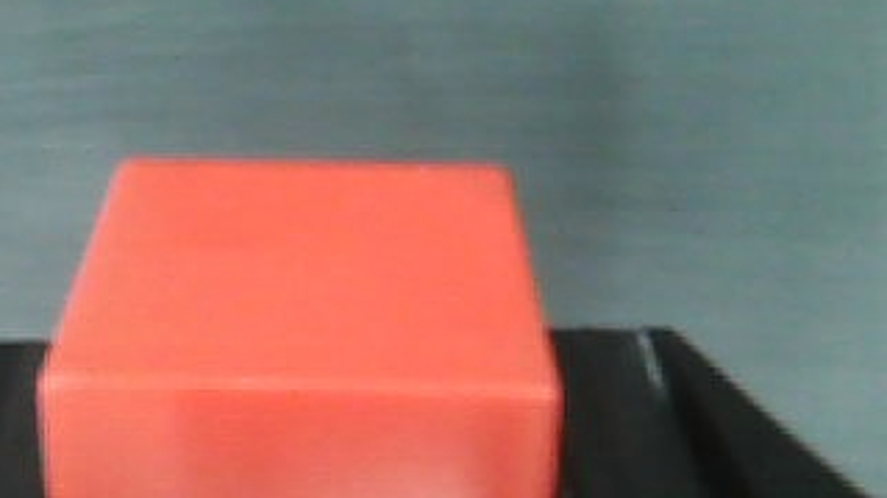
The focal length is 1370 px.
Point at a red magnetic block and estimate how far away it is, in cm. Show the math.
Position in the image: (301, 379)
Edges: (45, 464), (554, 464)
Span in the image = 554 - 45 = 509 px
Actual span ~ 3.4 cm
Distance from the camera = focal length * actual span / span in the image = 1370 * 3.4 / 509 = 9.2 cm
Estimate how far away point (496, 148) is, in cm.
15.9
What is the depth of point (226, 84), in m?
0.160
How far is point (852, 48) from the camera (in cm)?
15.5
